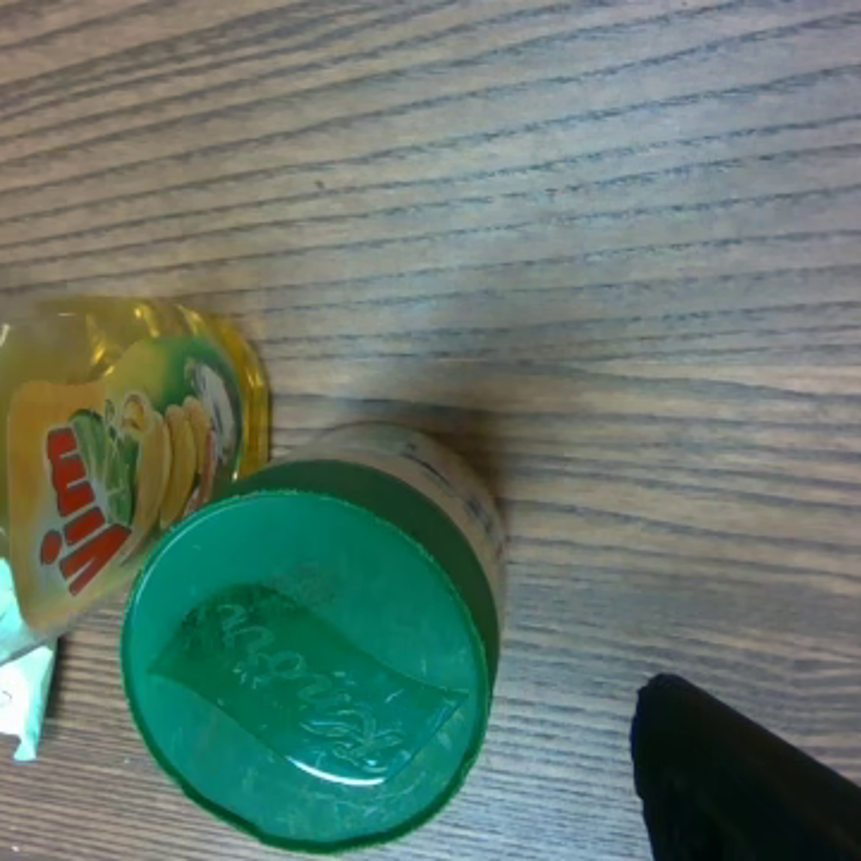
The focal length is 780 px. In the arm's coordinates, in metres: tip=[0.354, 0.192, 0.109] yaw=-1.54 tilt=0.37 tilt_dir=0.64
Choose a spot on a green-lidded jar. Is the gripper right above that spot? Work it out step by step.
Green-lidded jar: pixel (312, 630)
Going straight down, the gripper lands at: (372, 613)
Error right in the picture: about -0.010 m
Error up in the picture: about -0.004 m
Picture right, in the arm's axes = (cos(yaw), sin(yaw)) = (cos(-1.54), sin(-1.54)) = (0.031, -1.000)
Picture up, in the arm's axes = (-sin(yaw), cos(yaw)) = (1.000, 0.031)
Move = error right * picture right + error up * picture up = -0.010 * (0.031, -1.000) + (-0.004) * (1.000, 0.031) = (-0.004, 0.010) m
New position = tip + move = (0.354, 0.192) + (-0.004, 0.010) = (0.350, 0.202) m
Length of the move = sqrt((-0.004)^2 + 0.010^2) = 0.011 m
Lined up (within 0.02 m)? 0.011 < 0.02, so yes
